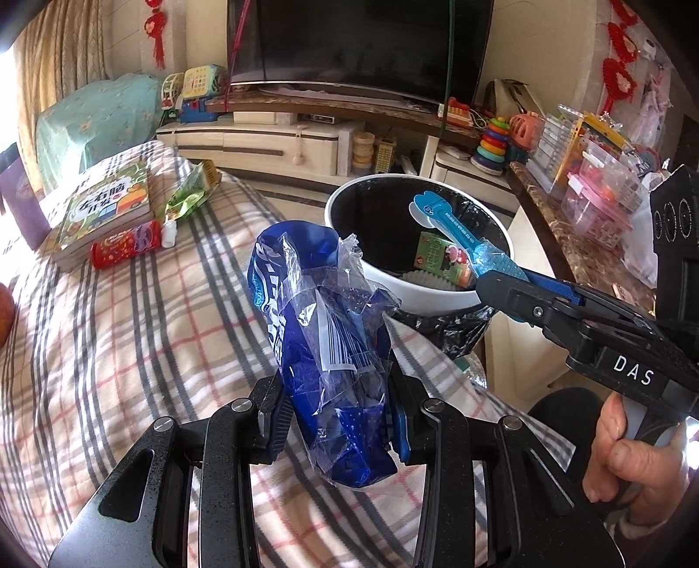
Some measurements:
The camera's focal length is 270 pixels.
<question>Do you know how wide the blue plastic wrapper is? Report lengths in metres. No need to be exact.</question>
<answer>0.04 meters</answer>
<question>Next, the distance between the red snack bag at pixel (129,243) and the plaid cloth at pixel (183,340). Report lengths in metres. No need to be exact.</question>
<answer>0.14 meters</answer>
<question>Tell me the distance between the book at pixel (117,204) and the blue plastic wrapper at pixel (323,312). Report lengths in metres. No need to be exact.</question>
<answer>0.35 meters</answer>
